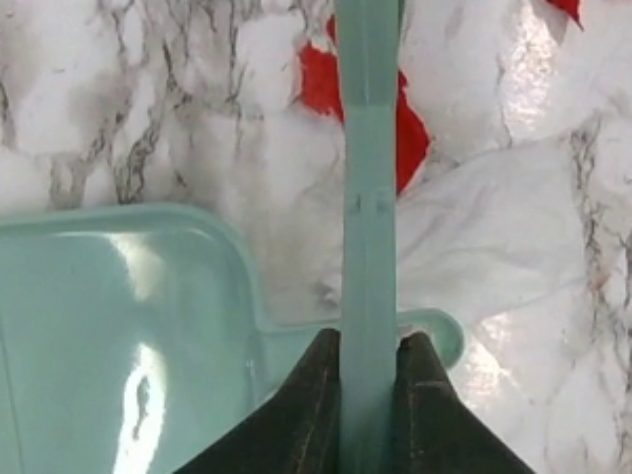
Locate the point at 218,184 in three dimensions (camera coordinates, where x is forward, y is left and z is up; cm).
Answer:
(36.5, 4.1, 2.3)

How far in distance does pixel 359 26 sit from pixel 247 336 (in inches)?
10.05

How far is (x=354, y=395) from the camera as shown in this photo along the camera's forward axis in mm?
110

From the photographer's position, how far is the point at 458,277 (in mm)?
366

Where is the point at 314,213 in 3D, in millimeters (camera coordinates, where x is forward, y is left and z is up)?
(367, 0, 10)

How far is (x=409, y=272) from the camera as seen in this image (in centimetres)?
36.6

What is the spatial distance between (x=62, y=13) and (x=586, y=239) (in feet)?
0.82

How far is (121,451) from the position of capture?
36.5 centimetres

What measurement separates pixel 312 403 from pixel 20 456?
0.29 m

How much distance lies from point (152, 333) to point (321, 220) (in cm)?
8.7

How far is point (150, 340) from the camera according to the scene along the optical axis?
14.35 inches

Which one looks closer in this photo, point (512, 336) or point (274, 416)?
point (274, 416)

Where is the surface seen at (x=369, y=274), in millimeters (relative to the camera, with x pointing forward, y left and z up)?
(124, -8, -6)

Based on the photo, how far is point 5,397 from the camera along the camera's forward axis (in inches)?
14.24

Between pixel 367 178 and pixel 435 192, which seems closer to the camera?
pixel 367 178

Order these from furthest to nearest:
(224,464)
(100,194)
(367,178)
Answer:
(100,194), (367,178), (224,464)

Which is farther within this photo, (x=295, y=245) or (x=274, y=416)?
(x=295, y=245)

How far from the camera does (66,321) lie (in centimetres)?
36.2

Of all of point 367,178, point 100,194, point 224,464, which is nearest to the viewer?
point 224,464

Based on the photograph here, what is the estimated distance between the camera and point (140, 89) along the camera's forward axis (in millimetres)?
362

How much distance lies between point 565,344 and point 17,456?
24.6cm

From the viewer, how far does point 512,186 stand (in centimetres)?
36.4

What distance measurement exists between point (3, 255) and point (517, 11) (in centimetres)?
24.7
